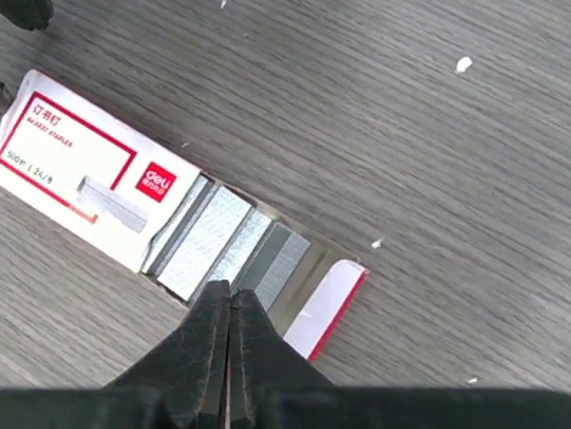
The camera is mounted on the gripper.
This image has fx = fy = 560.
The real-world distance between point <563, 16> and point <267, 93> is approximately 3.7in.
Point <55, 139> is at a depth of 6.9in.
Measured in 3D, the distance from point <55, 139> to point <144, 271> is 2.0in.
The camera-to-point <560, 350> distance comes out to 6.6in.
